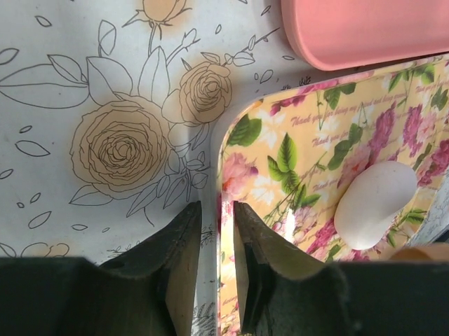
The width of the smooth white dough is 0.043 m.
Judging from the image, the smooth white dough is about 0.073 m long.
Of the smooth white dough and the floral tray, the camera is farther from the smooth white dough.
